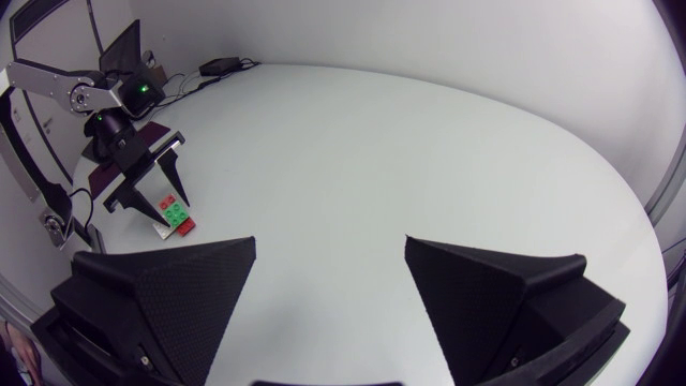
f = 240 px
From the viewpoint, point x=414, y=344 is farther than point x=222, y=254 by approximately 5 in.
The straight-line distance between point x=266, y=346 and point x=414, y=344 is 6 in.
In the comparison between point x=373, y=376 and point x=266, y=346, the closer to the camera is point x=373, y=376.
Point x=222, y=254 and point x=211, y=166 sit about 17 in from each other.
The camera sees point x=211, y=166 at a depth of 18 in.
